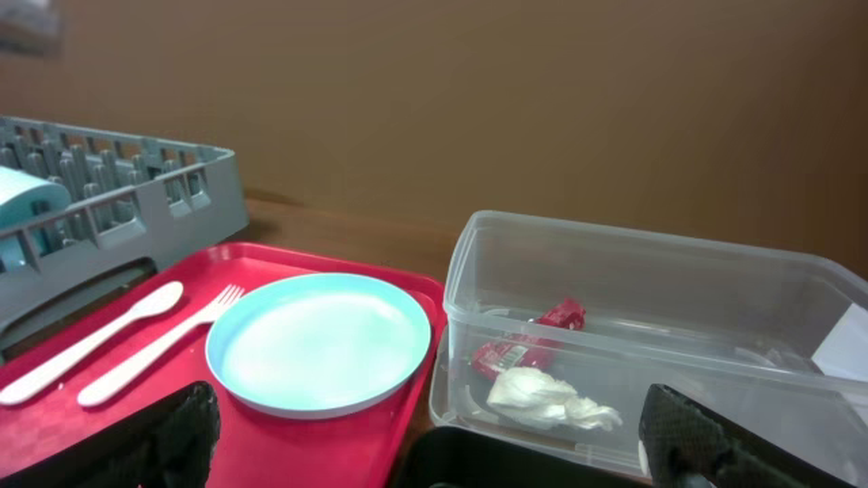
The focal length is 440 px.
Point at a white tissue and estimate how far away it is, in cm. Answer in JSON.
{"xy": [532, 397], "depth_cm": 29.5}
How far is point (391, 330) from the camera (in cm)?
40.8
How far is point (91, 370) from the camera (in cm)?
34.1
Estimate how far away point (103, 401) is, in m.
0.311
